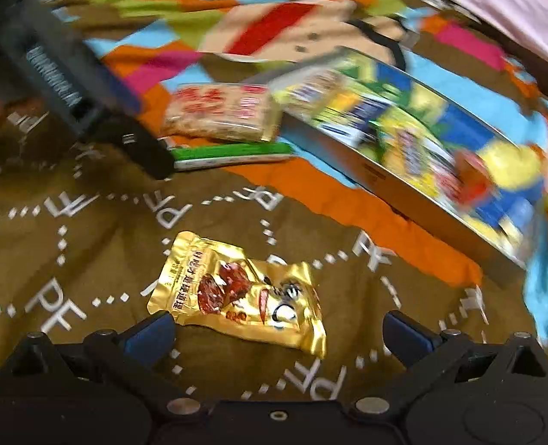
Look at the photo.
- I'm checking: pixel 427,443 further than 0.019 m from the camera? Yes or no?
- yes
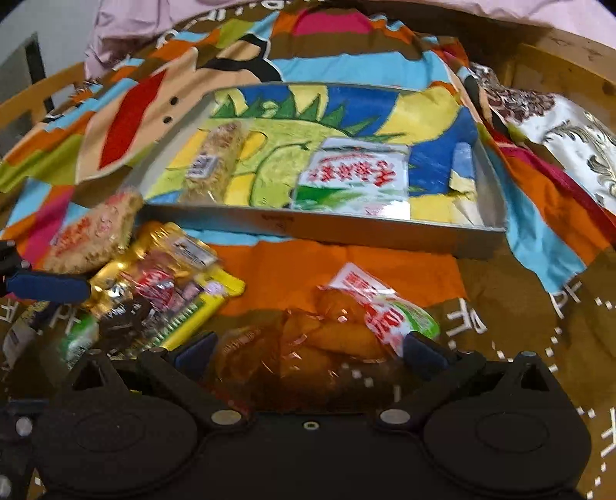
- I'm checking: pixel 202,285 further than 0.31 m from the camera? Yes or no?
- no
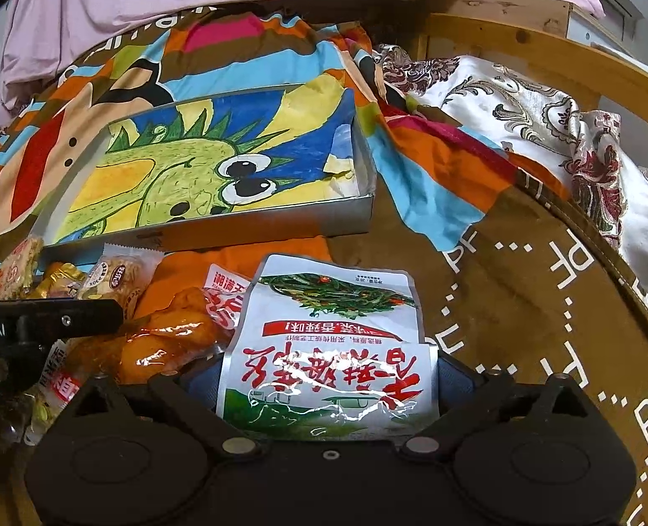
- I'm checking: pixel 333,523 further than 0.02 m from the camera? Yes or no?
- yes
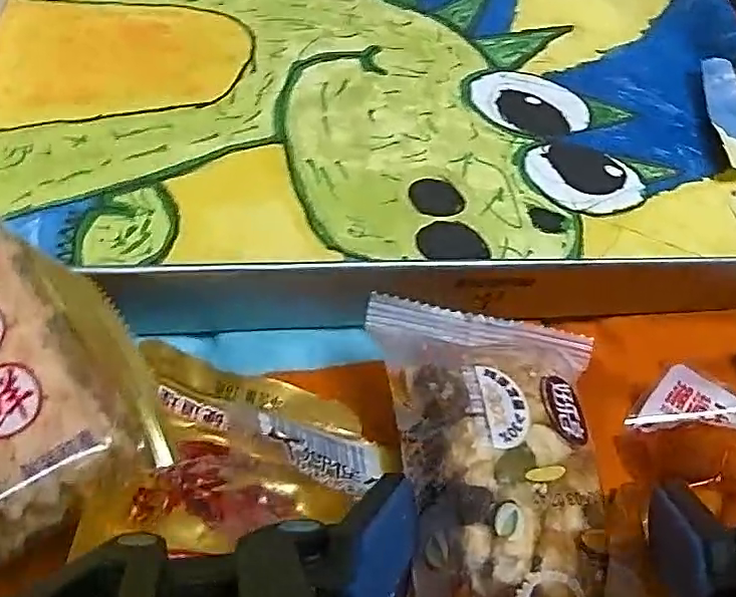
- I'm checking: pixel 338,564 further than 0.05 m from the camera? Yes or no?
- yes
